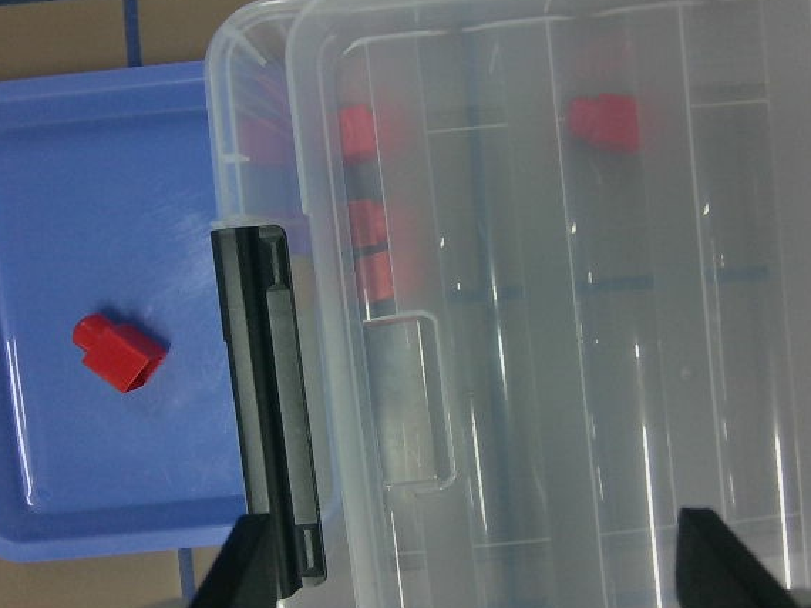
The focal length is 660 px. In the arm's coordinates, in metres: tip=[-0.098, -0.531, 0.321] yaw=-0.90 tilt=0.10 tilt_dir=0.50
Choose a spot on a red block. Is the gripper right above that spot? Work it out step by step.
Red block: pixel (121, 353)
Spot straight below the gripper: (435, 360)
Error right in the image ≈ -0.215 m
Error up in the image ≈ 0.012 m
Image right, in the arm's axes = (cos(yaw), sin(yaw)) = (cos(-0.90), sin(-0.90)) = (0.622, -0.783)
Image up, in the arm's axes = (-sin(yaw), cos(yaw)) = (0.783, 0.622)
Move = error right × image right + error up × image up = -0.215 × (0.622, -0.783) + 0.012 × (0.783, 0.622) = (-0.124, 0.176) m
Goal = tip + move = (-0.098, -0.531) + (-0.124, 0.176) = (-0.222, -0.355) m
Length of the move = √((-0.124)² + 0.176²) = 0.215 m
Lined up (within 0.02 m)? 0.215 ≥ 0.02, so no
